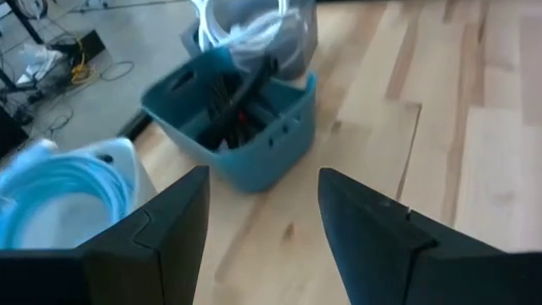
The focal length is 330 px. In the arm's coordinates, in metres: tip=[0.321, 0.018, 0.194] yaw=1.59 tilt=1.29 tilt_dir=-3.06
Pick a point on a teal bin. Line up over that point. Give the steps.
Teal bin: at (249, 165)
Where the gripper would land: below the image
Gap right in the image ≈ -0.028 m
Gap up in the image ≈ 0.157 m
Image right, in the arm's axes = (cos(yaw), sin(yaw)) = (cos(1.59), sin(1.59)) = (-0.019, 1.000)
Image up, in the arm's axes = (-sin(yaw), cos(yaw)) = (-1.000, -0.019)
Move = gap right × image right + gap up × image up = -0.028 × (-0.019, 1.000) + 0.157 × (-1.000, -0.019) = (-0.156, -0.031) m
Goal = tip + move = (0.321, 0.018) + (-0.156, -0.031) = (0.165, -0.013) m
Length of the move = √((-0.156)² + (-0.031)²) = 0.159 m
Lined up to begin with (within 0.02 m)? 0.159 ≥ 0.02, so no
